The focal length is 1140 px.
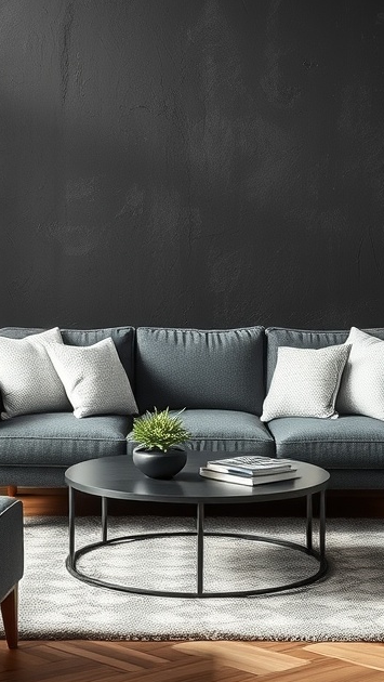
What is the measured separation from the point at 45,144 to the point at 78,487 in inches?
95.2

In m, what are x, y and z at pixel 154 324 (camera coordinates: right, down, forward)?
(-0.20, -0.09, 5.99)

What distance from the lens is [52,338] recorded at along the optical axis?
547 cm

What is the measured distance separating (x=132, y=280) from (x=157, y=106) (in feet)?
3.03

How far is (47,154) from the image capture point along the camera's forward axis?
19.4ft

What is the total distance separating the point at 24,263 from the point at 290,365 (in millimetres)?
1542

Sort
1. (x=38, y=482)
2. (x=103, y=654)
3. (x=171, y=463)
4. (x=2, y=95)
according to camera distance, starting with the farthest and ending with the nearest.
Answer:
(x=2, y=95) → (x=38, y=482) → (x=171, y=463) → (x=103, y=654)

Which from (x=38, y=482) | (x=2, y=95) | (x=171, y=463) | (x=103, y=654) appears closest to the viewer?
(x=103, y=654)

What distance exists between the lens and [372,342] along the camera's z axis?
5.46 metres

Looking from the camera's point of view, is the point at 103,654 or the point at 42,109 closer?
the point at 103,654

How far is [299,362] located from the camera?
537 cm

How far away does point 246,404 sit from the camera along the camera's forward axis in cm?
558

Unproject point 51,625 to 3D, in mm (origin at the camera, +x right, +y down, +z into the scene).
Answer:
(-454, 913, 3740)

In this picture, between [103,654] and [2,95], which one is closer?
[103,654]

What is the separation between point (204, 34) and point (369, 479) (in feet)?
8.14

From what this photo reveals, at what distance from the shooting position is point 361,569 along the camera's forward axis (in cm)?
441

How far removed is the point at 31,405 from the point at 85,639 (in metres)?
1.80

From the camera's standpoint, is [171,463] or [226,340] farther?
[226,340]

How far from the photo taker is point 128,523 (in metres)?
5.13

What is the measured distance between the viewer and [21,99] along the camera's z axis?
590cm

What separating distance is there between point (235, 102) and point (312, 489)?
8.37ft

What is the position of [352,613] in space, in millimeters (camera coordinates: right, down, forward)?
(531, 902, 3893)

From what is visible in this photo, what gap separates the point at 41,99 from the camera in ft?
19.4
